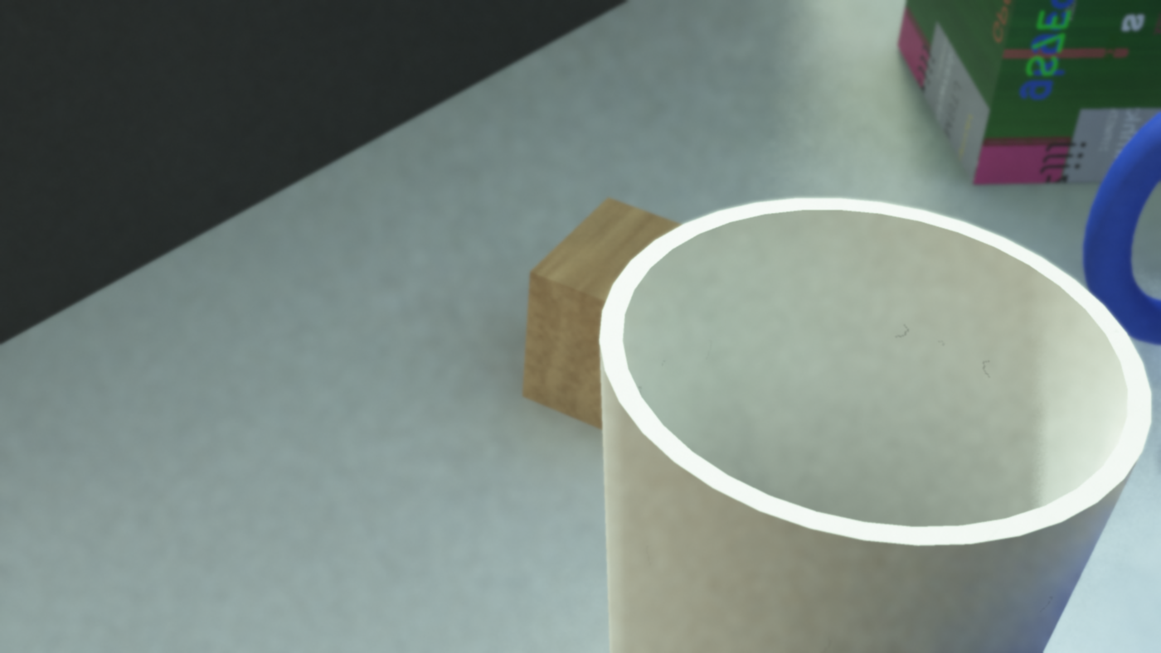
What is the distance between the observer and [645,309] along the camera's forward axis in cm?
25.7

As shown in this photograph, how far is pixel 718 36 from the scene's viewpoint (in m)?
0.539

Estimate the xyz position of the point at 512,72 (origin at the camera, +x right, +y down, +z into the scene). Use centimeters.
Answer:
(-1.9, -7.1, 51.5)

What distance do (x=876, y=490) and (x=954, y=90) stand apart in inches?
8.91

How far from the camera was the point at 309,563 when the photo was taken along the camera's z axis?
1.178 ft

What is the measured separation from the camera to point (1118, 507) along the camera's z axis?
38.8 cm

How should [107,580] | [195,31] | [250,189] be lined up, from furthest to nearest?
1. [250,189]
2. [195,31]
3. [107,580]

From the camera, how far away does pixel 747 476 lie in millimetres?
293

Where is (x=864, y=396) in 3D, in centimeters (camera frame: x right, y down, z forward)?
(4.4, 1.1, 28.6)

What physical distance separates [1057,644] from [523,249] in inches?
6.40

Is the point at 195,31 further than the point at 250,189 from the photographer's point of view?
No

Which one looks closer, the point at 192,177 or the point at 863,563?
the point at 863,563

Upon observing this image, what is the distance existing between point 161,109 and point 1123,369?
0.803 ft

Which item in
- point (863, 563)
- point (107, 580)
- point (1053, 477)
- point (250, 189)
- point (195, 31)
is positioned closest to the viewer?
point (863, 563)

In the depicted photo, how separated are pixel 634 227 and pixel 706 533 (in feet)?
0.586

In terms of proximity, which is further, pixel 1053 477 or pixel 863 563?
pixel 1053 477

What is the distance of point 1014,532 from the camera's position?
0.217m

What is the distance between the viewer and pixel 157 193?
425mm

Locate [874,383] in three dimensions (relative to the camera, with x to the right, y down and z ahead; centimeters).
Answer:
(4.6, 0.9, 28.4)

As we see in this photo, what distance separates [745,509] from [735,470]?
73 mm

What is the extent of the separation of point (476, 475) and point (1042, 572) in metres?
0.175

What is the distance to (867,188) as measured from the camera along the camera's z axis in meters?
0.480

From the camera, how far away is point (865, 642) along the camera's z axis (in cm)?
22.8
